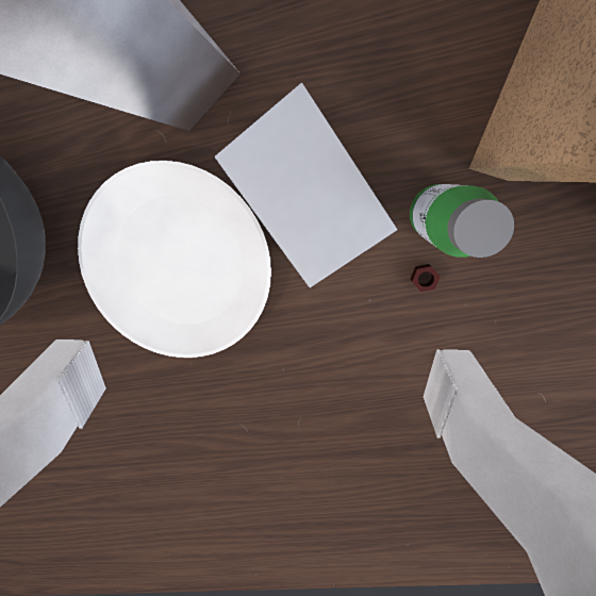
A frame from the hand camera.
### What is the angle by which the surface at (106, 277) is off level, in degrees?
about 28°

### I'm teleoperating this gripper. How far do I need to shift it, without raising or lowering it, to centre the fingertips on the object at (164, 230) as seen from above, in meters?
about 0.12 m

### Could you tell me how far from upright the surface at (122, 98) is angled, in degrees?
about 0°

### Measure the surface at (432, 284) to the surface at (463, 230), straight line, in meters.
about 0.11 m

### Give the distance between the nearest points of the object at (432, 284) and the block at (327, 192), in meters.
about 0.05 m

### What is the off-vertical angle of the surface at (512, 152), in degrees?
about 0°

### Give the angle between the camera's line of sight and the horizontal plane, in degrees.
about 71°

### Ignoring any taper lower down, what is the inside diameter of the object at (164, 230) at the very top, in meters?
about 0.16 m

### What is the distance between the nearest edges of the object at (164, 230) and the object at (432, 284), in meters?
about 0.11 m

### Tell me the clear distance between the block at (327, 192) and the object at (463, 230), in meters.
about 0.02 m

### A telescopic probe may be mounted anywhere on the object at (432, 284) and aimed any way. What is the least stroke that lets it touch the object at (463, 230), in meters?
about 0.02 m

